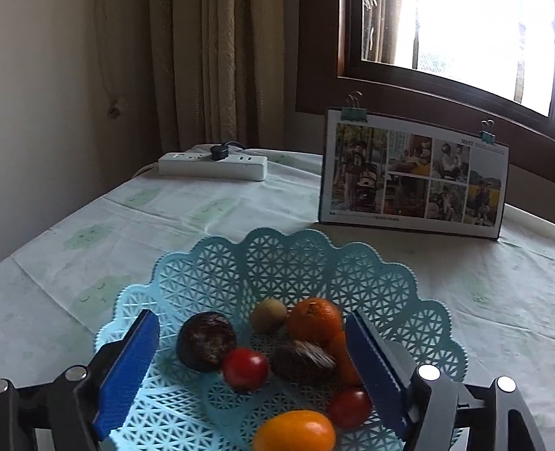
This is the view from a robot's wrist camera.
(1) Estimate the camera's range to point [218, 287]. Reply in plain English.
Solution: 22.3 cm.
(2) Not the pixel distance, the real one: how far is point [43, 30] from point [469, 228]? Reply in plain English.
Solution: Approximately 90.1 cm.
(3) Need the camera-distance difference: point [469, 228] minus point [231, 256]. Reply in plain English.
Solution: About 12.9 cm further away.
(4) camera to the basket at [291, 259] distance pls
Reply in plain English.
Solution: That's 24.0 cm.
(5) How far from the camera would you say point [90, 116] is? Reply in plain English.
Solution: Point [90, 116] sits about 59.4 cm away.
